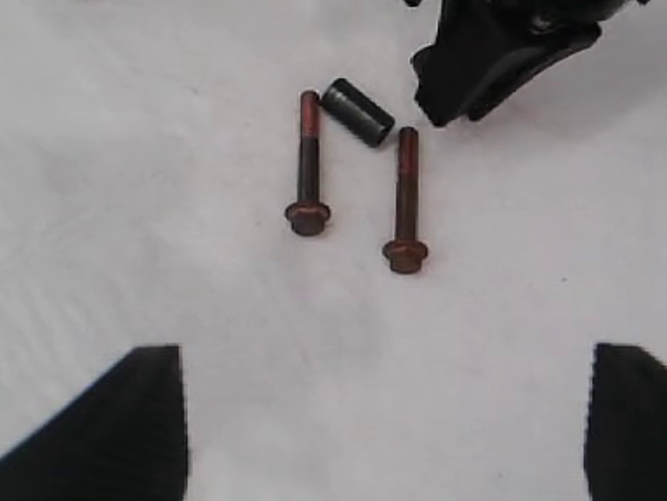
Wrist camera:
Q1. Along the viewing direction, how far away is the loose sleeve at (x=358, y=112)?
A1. 38.3 cm

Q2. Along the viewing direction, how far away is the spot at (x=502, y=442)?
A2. 35.4 cm

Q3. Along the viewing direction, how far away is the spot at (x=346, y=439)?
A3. 34.6 cm

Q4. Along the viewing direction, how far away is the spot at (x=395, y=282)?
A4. 37.2 cm

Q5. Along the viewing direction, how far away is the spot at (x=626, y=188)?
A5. 40.6 cm

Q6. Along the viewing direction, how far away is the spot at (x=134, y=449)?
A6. 10.0 cm

